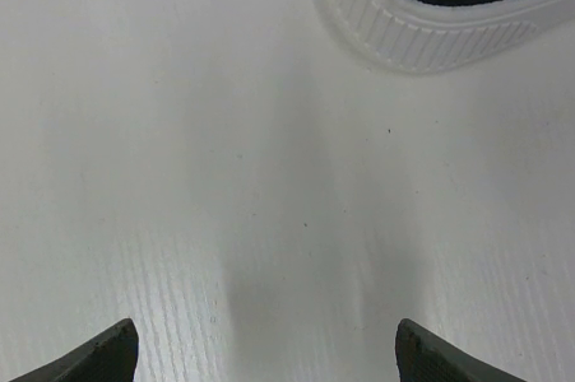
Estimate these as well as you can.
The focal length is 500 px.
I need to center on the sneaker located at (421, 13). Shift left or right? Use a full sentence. In this image, the sneaker located at (421, 13) sits on the gripper's right.
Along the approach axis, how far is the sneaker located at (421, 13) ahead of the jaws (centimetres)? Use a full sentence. The sneaker located at (421, 13) lies ahead of the gripper tips, along the gripper axis, by 7 centimetres.
